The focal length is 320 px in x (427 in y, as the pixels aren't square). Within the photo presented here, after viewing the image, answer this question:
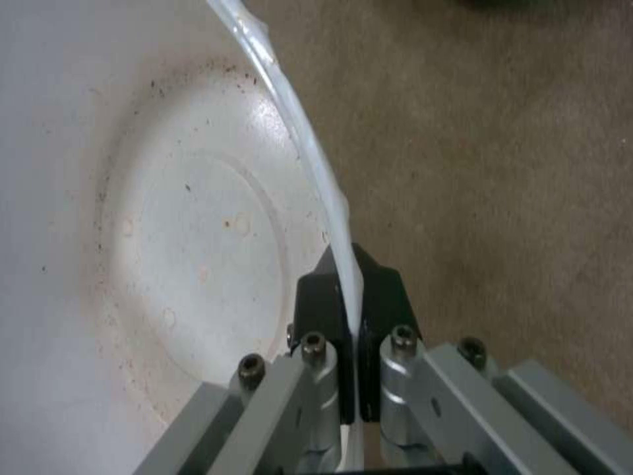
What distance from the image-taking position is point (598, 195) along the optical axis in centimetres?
53.6

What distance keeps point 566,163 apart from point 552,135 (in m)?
0.043

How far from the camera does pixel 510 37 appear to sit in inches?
22.35

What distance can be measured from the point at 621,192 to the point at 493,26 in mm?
299

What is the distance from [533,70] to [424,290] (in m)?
0.359

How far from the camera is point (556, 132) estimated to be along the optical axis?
1.824 ft

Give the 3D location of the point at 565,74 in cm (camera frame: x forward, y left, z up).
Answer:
(54.1, -42.5, 21.0)

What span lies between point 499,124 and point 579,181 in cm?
14.8

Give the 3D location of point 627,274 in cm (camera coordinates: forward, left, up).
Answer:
(52.1, -51.0, -4.4)

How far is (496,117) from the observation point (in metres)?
0.585

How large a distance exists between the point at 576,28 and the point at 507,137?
0.158 meters

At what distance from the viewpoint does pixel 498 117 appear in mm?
585

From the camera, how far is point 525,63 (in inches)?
22.15

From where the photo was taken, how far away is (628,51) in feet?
1.650

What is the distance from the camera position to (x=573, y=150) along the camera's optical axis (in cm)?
54.7

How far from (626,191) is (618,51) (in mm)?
169

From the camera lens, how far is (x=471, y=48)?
590mm

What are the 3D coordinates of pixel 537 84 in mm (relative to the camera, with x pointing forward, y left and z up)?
(560, -390, 204)
